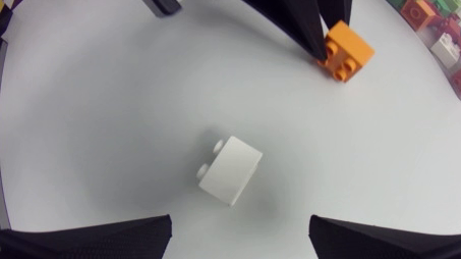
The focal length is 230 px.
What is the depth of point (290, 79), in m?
0.160
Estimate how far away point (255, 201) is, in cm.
14.3
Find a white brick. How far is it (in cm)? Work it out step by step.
Pixel: (230, 170)
Endpoints: (211, 194), (245, 142)
Size in pixels = √((245 - 211)² + (194 - 142)²) = 62 px
Physical size ≈ 3.1 cm
Depth = focal length · physical size / size in pixels = 230 · 3.1 / 62 = 11.5 cm
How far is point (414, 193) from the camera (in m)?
0.145
